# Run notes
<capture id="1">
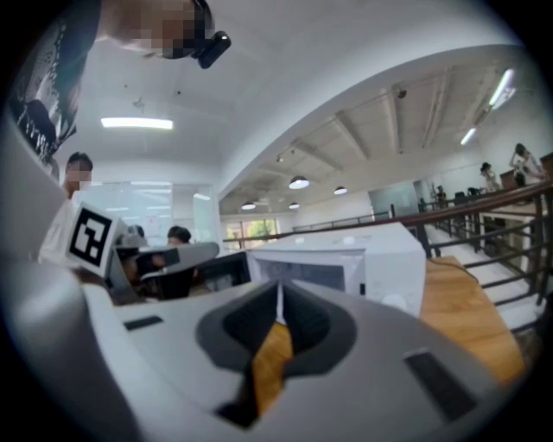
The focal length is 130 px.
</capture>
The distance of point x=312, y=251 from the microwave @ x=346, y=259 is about 0.07 m.
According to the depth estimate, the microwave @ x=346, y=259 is 0.20 m from the camera.
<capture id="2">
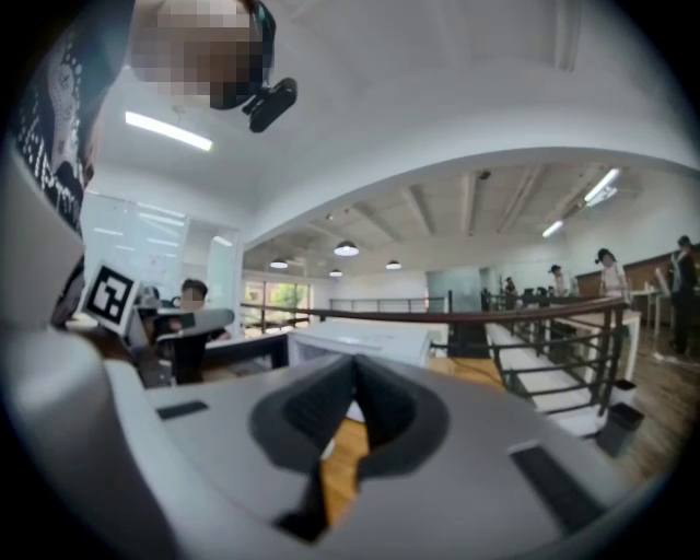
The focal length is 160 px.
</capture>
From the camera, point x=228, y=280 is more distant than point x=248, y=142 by 0.67 m.
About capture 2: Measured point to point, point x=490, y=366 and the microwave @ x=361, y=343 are 0.71 m apart.
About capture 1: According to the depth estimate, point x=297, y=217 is 5.70 m from the camera.
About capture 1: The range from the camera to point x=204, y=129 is 2.40 m.
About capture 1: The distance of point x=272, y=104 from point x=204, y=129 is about 1.94 m.
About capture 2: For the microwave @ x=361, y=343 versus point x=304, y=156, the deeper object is point x=304, y=156.
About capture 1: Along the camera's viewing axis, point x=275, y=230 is 5.50 m out.
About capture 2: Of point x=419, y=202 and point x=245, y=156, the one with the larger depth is point x=419, y=202.
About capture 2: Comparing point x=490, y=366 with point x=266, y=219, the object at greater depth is point x=266, y=219.
